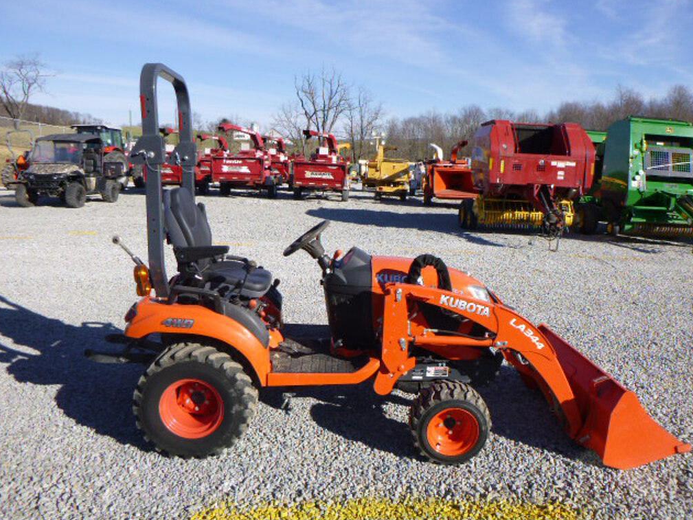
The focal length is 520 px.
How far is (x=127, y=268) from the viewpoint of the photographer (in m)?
7.22

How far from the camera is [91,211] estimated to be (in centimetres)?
1287

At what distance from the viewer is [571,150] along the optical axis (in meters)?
10.2

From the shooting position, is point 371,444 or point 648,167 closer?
point 371,444

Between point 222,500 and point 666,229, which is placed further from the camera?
point 666,229

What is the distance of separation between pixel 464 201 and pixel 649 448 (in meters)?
9.65

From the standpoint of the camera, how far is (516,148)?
10.8m

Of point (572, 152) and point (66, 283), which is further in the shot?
point (572, 152)

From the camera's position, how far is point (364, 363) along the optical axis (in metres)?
3.24

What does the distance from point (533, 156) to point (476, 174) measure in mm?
1477

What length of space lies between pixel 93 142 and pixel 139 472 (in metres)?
14.1

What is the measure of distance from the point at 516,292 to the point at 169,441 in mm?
4812

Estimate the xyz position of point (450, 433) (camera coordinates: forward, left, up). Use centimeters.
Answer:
(308, -62, -103)

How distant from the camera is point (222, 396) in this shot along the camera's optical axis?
297cm

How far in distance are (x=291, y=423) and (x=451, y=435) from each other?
3.40 ft

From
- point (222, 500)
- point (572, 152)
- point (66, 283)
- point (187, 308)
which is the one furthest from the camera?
point (572, 152)

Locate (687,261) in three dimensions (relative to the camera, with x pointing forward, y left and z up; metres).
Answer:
(8.98, -5.90, -0.02)

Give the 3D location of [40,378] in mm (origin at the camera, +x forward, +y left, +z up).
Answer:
(3914, 2312, -897)

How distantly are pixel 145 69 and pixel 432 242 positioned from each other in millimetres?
7688

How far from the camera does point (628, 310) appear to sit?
6.05m

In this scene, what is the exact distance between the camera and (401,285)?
305 centimetres

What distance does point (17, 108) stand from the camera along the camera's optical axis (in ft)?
143

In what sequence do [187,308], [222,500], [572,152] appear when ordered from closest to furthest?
1. [222,500]
2. [187,308]
3. [572,152]
